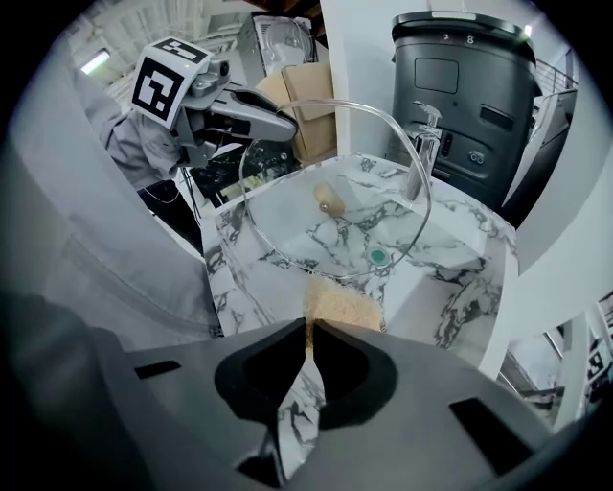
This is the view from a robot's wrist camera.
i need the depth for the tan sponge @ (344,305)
About 11.6 centimeters.
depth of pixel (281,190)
About 30.3 centimeters.
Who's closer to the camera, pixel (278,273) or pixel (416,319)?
Pixel (416,319).
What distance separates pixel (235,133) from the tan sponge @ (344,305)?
About 21.0 centimeters.
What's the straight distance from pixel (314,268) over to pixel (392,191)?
About 25.7 centimeters.
